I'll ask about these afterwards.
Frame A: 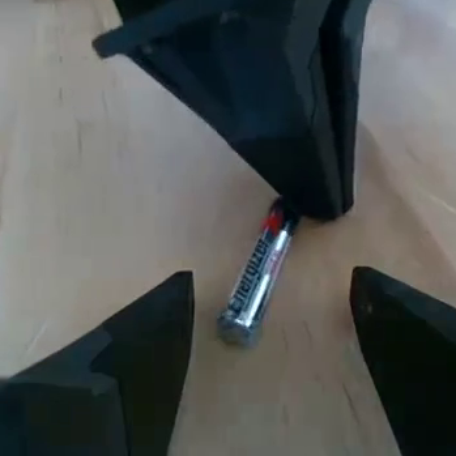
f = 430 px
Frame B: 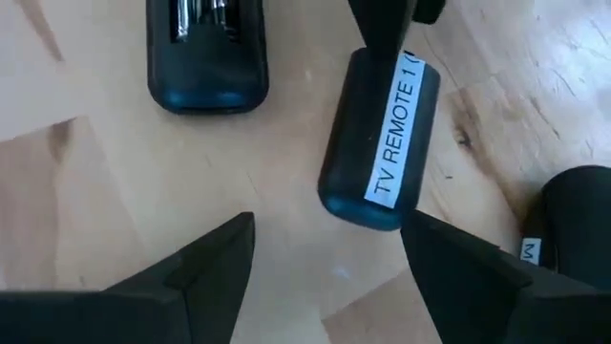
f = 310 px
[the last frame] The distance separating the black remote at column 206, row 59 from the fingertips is 7 cm.
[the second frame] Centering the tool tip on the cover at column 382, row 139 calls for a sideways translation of 2 cm to the right.
